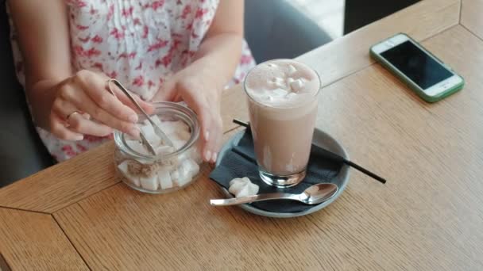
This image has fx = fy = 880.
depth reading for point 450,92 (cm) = 96.2
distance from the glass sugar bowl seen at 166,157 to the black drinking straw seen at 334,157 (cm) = 17.3
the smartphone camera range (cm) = 99.0
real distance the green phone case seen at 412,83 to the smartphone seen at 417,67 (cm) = 2.8
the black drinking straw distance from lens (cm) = 90.3
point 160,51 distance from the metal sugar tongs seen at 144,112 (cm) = 28.7
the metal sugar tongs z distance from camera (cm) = 90.1
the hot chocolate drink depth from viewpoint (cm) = 83.2
